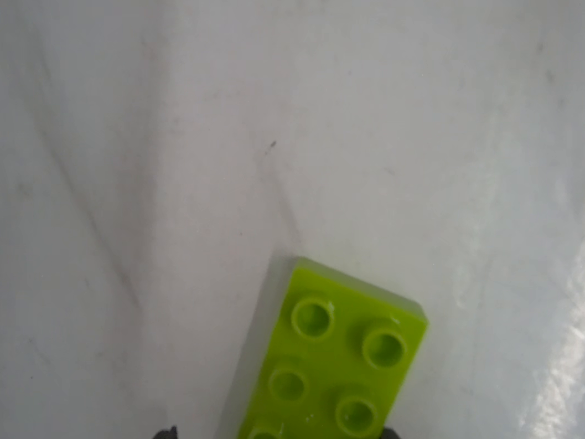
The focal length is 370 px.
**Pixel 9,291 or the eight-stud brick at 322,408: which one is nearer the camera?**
The closer one is the eight-stud brick at 322,408.

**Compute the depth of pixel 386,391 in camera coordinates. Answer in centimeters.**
8.1 centimetres or so.

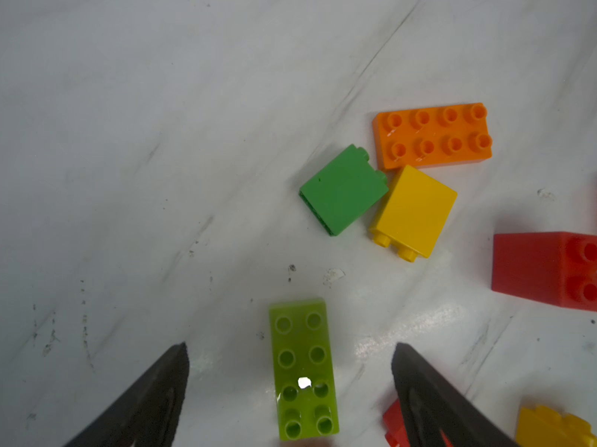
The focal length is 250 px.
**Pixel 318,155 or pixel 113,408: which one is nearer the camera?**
The closer one is pixel 113,408.

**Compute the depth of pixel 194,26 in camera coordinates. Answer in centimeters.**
15.4 centimetres or so.

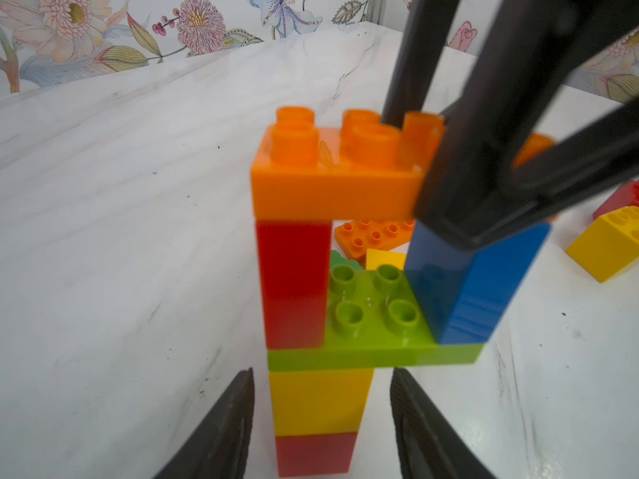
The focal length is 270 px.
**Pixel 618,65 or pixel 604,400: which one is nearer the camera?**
The closer one is pixel 604,400.

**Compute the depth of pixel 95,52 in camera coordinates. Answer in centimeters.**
41.8 centimetres or so.

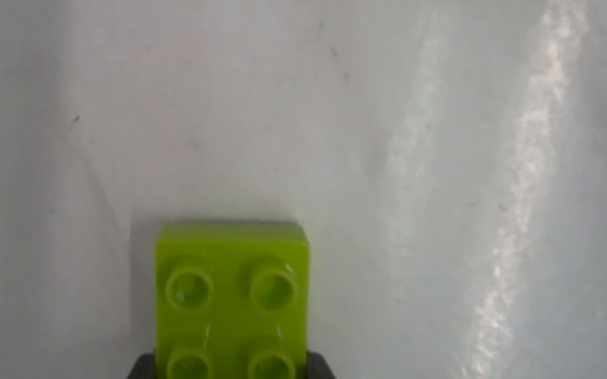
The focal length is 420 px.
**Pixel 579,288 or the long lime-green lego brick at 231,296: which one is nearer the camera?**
The closer one is the long lime-green lego brick at 231,296.

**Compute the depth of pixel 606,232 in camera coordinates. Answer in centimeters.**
10.1 centimetres or so.

